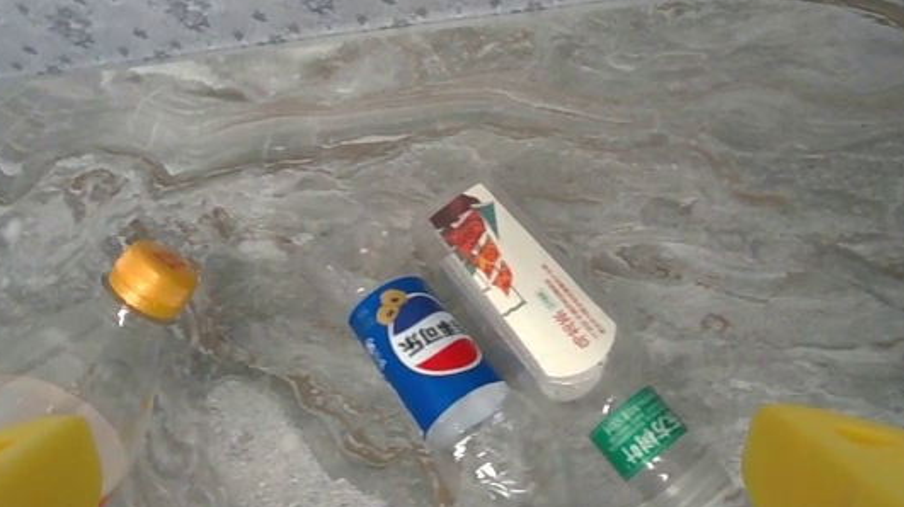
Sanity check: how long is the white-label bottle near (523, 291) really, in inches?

Roughly 4.8 in.

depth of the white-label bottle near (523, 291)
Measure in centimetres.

About 34.4 cm.

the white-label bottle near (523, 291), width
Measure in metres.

I'd say 0.047 m.

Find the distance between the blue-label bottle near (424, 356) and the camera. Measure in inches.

It's roughly 13.3 in from the lens.

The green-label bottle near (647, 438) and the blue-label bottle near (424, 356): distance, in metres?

0.113 m

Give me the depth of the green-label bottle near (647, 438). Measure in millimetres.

It's 311 mm away.

